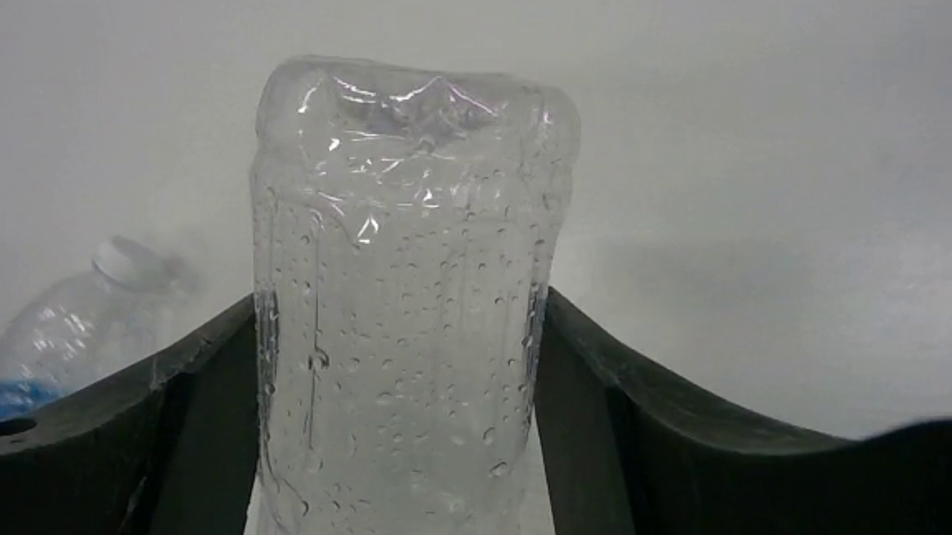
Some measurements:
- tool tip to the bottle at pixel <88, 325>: 243 mm
